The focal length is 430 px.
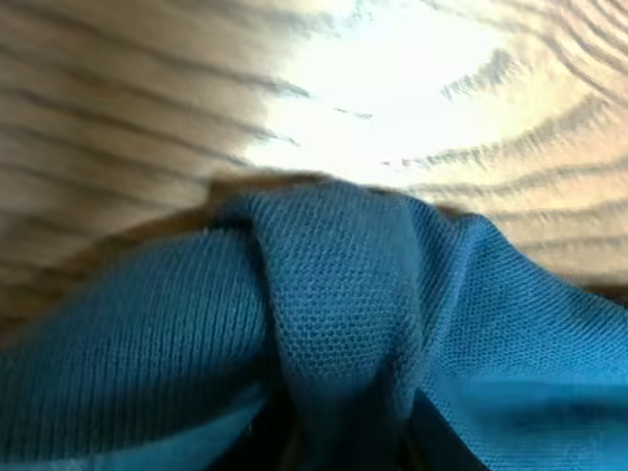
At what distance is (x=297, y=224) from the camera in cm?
8.0

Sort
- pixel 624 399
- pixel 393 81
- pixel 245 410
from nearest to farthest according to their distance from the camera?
pixel 245 410 < pixel 393 81 < pixel 624 399

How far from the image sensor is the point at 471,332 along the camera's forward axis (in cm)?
10.1

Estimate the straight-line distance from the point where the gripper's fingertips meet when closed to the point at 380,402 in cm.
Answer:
1.8

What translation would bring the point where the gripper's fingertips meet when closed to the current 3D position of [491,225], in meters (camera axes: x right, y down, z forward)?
(0.035, -0.036, 0.006)

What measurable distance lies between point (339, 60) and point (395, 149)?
0.023m

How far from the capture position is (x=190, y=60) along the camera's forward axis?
3.26 inches

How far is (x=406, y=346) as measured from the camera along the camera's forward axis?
0.080 metres

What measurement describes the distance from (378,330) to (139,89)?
0.208ft

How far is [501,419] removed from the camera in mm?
112

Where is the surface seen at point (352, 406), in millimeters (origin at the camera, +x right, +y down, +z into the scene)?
(7, 31, 78)

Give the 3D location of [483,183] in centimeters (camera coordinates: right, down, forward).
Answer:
(4.3, -1.3, 10.3)

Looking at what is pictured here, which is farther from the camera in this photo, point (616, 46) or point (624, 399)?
point (624, 399)

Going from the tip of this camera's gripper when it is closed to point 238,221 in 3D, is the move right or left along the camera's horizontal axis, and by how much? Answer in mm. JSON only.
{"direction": "left", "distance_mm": 23}

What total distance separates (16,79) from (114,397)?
58 mm

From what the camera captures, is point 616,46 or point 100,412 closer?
point 100,412

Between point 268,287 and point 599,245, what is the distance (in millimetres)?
101

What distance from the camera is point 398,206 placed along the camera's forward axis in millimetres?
94

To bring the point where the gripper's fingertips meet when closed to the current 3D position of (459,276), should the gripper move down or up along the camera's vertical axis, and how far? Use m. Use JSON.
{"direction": "up", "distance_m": 0.025}

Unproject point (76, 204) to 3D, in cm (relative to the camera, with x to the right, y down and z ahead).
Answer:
(-4.5, -0.6, 8.5)

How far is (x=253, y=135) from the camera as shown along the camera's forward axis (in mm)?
89

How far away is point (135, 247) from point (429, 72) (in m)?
0.072

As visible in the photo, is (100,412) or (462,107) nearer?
(100,412)

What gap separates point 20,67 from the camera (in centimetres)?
7.7

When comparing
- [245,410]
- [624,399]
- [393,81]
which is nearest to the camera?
[245,410]

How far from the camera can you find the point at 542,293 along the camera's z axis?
4.02 inches

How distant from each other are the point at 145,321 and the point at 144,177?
0.092 feet
